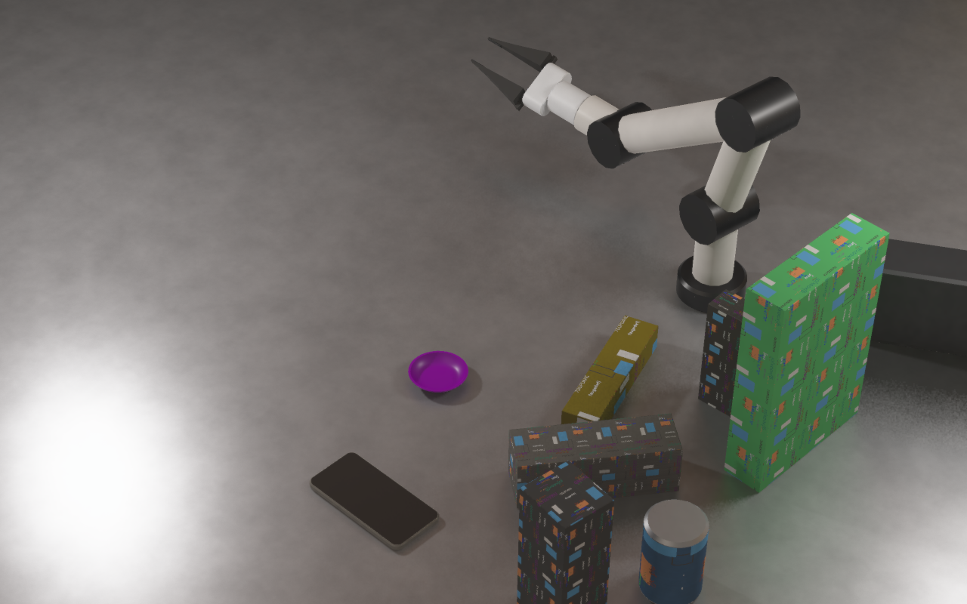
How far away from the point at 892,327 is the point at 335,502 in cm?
76.8

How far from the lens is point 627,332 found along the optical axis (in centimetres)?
258.1

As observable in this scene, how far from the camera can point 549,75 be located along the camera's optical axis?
9.364ft

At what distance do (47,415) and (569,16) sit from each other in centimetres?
117.7

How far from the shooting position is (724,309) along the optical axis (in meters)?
2.428

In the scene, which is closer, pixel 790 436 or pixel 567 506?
pixel 567 506

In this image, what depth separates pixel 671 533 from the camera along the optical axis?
2214 millimetres

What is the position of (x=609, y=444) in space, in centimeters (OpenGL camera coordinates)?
(15.2, -17.2, -237.6)

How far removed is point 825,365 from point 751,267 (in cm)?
39.0

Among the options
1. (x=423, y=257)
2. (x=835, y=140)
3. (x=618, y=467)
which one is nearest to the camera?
(x=618, y=467)

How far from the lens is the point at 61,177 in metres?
2.894

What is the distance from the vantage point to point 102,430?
249.1 centimetres

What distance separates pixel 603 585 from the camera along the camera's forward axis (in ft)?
7.272

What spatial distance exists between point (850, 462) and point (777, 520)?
5.60 inches

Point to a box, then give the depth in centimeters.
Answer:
(602, 454), 236.3 centimeters

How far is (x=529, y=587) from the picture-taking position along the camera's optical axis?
87.63 inches

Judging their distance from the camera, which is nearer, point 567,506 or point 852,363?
point 567,506

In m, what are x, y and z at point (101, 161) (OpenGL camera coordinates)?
(-0.567, 0.208, -2.924)
